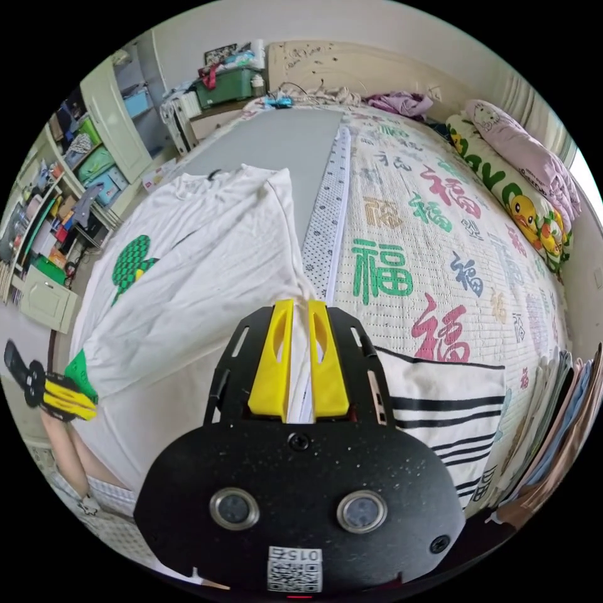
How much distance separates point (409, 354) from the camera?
0.189m

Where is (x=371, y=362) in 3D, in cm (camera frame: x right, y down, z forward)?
(3.1, 2.6, 7.5)

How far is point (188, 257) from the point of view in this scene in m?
0.225

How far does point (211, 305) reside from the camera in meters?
0.197

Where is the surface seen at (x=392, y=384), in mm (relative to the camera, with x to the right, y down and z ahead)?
(85, 74, 146)

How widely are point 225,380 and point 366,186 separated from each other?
1.250ft

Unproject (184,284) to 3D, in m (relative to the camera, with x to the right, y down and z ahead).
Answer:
(-0.158, -0.027, 0.205)

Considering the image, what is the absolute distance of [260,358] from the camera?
7.7cm

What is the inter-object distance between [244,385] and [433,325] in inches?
9.36

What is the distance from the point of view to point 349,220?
0.257 meters

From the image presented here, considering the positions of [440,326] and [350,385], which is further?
[440,326]

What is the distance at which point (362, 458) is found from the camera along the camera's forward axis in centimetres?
3.9

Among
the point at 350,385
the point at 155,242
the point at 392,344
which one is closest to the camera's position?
the point at 350,385

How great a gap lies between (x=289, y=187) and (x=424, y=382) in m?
0.336

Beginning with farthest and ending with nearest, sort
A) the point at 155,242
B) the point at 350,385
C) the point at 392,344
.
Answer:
the point at 155,242 → the point at 392,344 → the point at 350,385

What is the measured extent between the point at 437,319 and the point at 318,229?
21.2 cm

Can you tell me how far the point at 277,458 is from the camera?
0.129 ft

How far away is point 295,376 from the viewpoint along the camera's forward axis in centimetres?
17.3

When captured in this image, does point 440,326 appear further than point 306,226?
No

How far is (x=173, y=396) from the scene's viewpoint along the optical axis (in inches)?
6.40

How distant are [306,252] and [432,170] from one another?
19.86 inches

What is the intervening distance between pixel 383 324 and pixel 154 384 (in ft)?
0.992

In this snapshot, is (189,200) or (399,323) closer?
(399,323)
